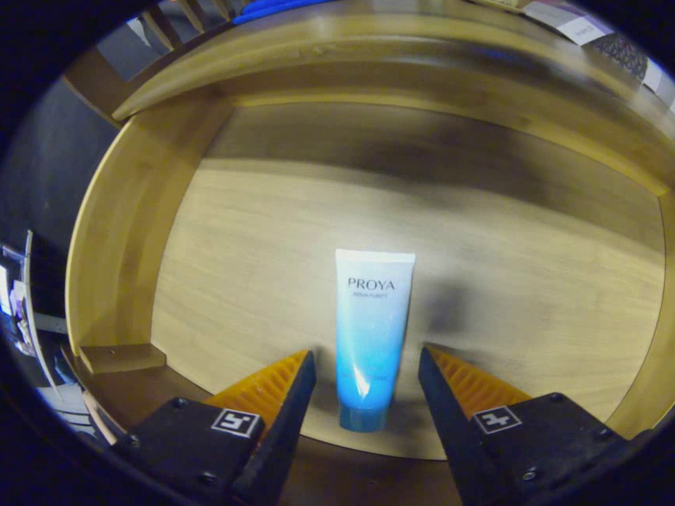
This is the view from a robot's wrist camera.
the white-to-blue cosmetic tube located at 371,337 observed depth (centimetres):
13.9
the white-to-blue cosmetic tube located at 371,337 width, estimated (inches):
1.6
